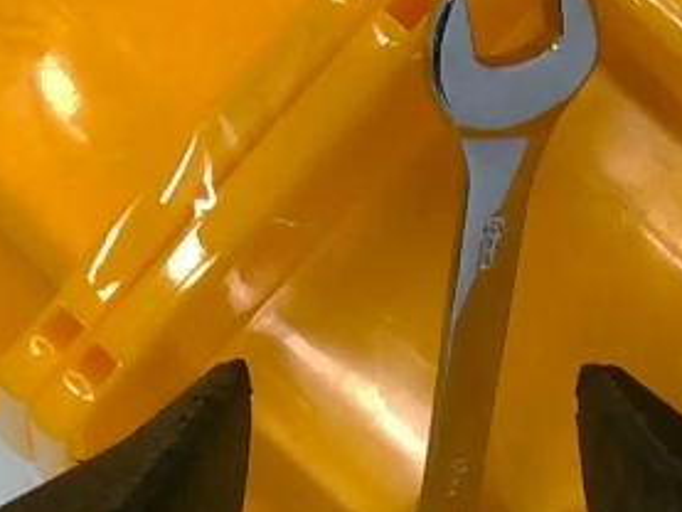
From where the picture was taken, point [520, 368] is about 243 millimetres away.
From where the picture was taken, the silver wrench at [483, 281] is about 191 millimetres away.
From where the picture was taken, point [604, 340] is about 238 millimetres away.
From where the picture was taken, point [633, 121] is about 230 millimetres away.
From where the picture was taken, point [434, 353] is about 247 millimetres away.
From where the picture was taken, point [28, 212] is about 268 millimetres away.
